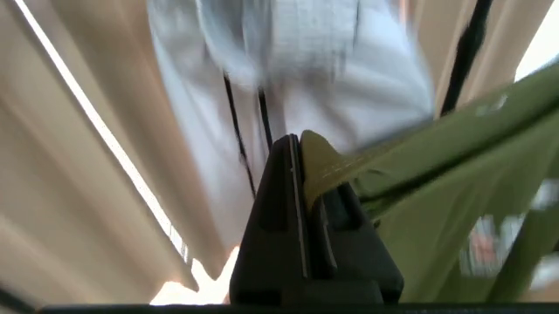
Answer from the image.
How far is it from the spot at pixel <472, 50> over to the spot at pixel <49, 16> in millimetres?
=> 573
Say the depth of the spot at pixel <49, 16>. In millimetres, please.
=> 361
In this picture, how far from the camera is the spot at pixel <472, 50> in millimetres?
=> 412
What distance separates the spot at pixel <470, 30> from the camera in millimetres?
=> 400
